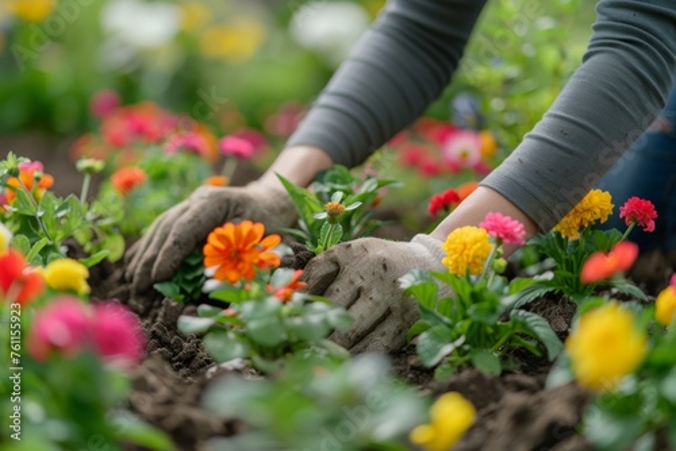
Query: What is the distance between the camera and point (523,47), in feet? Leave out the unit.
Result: 6.6
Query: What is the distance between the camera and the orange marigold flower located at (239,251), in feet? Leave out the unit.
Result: 4.2
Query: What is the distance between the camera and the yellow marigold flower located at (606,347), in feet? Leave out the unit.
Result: 3.4
